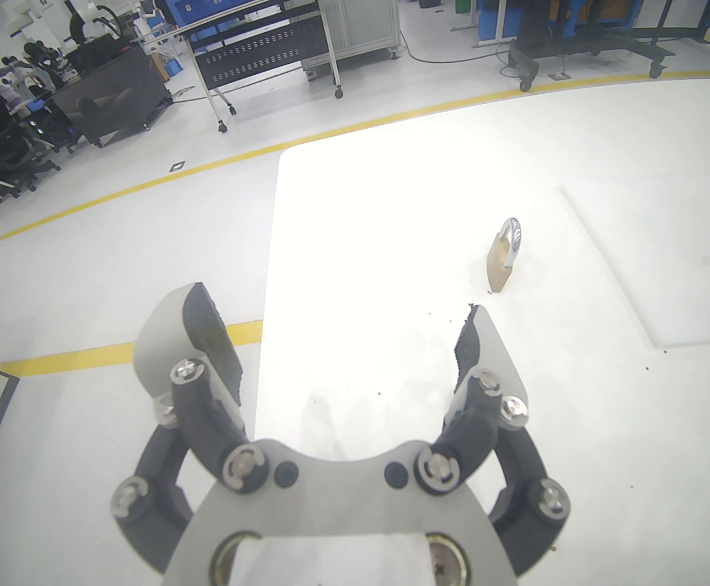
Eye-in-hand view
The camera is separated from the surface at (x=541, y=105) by 38.7cm.
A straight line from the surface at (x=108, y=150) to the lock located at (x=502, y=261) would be 397.1cm long.
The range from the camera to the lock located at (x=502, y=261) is 22.7cm.
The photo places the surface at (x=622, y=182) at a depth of 28.1cm.
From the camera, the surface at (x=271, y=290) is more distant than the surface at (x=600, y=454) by 13.7cm.
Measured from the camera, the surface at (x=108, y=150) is 270.6cm away.
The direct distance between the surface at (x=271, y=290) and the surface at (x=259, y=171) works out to 173.3cm.
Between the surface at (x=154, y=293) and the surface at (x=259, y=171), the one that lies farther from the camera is the surface at (x=259, y=171).
